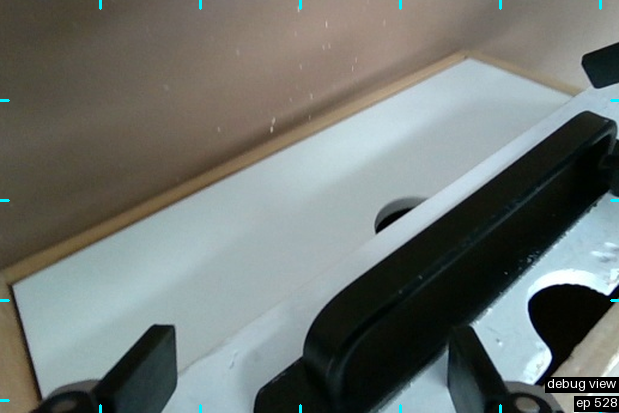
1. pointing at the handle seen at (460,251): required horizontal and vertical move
Right by 5.7 centimeters, then up by 2.3 centimeters
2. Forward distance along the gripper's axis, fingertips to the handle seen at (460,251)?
2.6 centimeters
